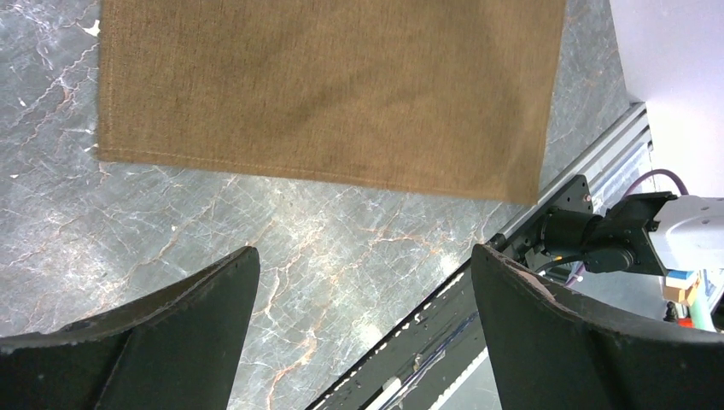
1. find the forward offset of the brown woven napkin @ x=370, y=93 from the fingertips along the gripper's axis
Roughly 0.222m.
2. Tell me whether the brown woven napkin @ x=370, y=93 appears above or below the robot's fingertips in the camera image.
Above.
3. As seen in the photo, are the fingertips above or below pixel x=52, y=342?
Above.
